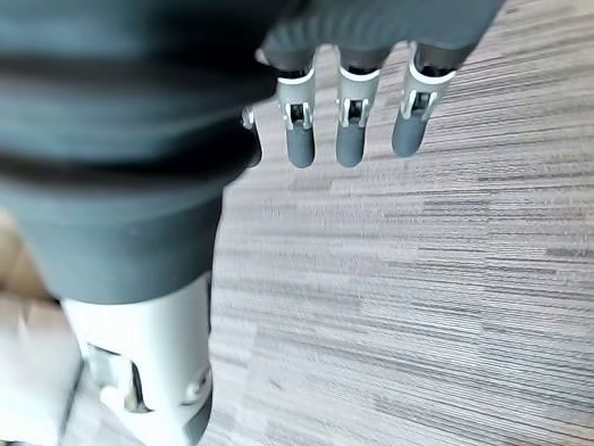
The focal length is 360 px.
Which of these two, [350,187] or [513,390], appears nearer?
[513,390]

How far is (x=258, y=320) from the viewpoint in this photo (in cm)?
76.6

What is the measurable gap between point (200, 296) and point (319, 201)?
2.376 feet

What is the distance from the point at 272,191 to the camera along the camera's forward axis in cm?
87.2

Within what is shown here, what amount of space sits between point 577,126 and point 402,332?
1.405ft

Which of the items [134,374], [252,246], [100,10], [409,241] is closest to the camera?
[100,10]

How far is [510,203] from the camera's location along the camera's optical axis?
0.603 meters

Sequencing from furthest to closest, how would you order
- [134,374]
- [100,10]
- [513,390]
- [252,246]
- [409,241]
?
1. [252,246]
2. [409,241]
3. [513,390]
4. [134,374]
5. [100,10]

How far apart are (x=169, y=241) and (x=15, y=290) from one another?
1.336m

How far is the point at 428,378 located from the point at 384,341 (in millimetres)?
86

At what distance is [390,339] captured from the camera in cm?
62.4

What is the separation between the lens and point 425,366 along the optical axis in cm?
58.5

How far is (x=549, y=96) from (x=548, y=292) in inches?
12.91

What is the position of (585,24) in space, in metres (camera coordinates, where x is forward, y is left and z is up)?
(0.634, -0.487, 0.335)

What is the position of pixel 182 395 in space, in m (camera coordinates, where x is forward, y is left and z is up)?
(0.085, 0.028, -0.042)

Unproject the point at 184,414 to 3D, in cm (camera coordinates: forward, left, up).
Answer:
(9.0, 2.9, -4.9)

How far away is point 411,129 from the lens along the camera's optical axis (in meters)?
0.169

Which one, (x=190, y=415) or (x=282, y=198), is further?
(x=282, y=198)

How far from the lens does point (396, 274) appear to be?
0.654 metres

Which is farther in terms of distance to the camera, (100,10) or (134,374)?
(134,374)

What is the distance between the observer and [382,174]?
2.418ft

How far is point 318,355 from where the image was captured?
0.675m

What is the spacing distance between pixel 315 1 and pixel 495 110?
27.99 inches
